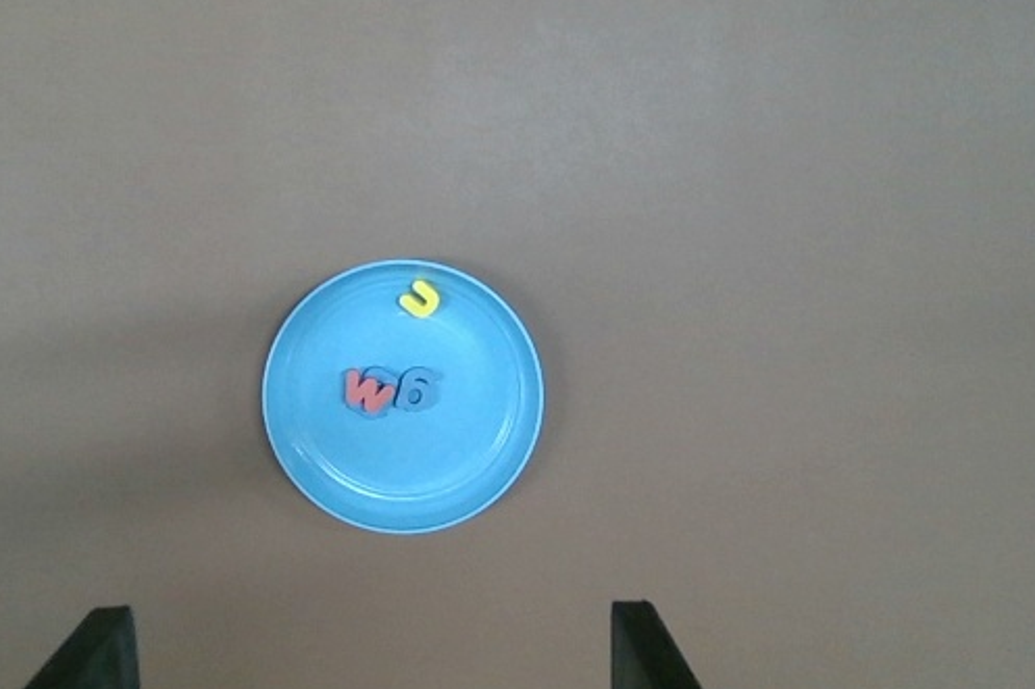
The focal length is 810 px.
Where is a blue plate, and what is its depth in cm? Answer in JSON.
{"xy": [398, 413], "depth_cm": 58.8}
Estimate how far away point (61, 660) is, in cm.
12.6
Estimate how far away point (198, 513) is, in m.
0.601
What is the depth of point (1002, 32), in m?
0.558
